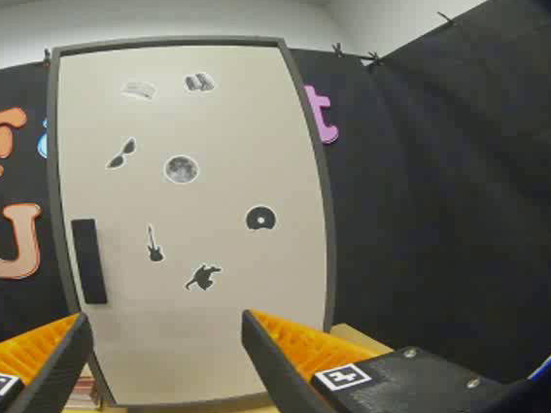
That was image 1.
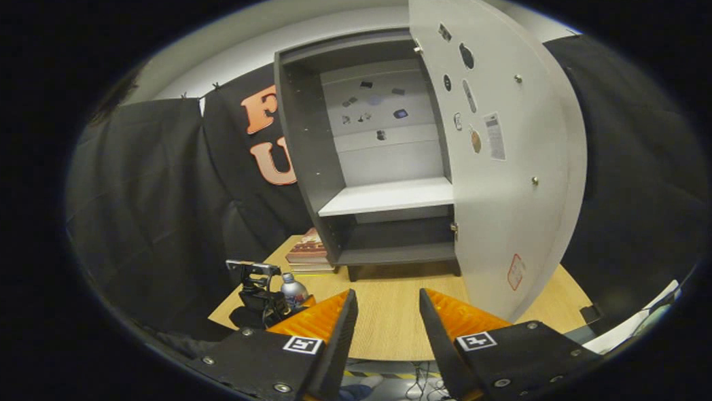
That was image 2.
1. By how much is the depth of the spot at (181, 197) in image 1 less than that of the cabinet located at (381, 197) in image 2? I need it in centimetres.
27.8cm
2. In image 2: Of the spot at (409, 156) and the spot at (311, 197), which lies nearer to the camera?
the spot at (311, 197)
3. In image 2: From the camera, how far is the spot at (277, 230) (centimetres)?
127.8cm
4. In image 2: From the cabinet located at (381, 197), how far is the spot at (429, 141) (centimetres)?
36.1cm
